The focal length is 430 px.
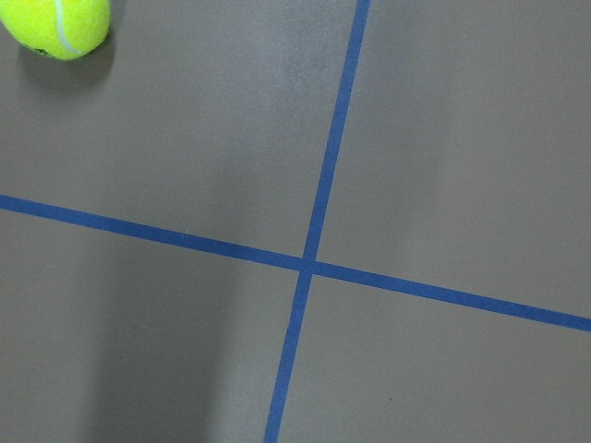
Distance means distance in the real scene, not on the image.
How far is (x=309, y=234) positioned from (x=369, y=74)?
0.442 ft

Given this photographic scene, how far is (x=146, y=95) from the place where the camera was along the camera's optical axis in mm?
322

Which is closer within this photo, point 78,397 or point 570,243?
point 78,397

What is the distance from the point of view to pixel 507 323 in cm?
33.0

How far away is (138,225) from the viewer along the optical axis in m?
0.317

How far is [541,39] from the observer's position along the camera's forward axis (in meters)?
0.345

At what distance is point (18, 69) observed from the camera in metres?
0.318

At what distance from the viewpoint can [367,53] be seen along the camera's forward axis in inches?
13.19

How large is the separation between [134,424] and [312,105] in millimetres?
272

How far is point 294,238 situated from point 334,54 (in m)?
0.147

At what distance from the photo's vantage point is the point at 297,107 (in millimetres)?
329

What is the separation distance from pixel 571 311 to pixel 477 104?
0.587ft

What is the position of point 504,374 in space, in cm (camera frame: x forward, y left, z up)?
(32.8, -16.1, -11.9)

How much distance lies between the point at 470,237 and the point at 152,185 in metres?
0.247

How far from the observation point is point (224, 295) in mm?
319

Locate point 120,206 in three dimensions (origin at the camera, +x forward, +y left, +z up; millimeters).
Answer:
(317, 130, 10)

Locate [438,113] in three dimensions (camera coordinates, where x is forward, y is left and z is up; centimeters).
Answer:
(33.6, -11.2, 8.4)

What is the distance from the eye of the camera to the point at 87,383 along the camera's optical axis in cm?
30.9

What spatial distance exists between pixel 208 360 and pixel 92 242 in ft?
0.401
